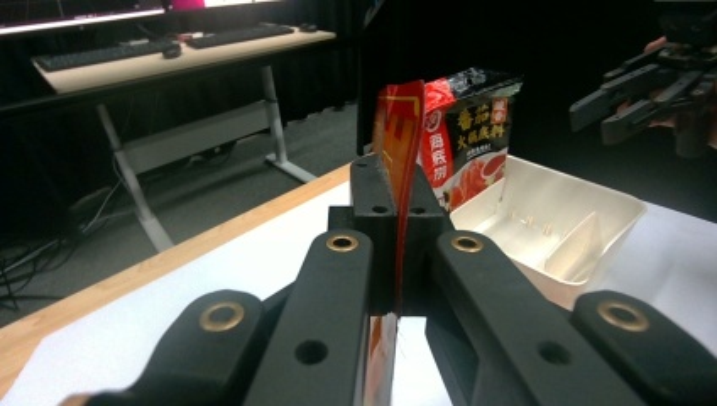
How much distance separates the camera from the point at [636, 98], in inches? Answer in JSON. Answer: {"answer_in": 14.7}
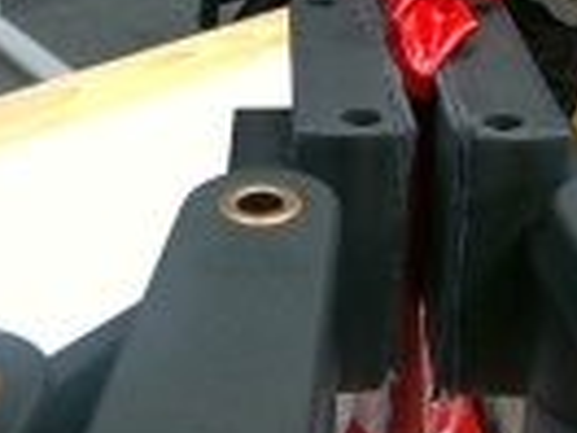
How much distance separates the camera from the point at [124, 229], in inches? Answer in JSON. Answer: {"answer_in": 17.5}
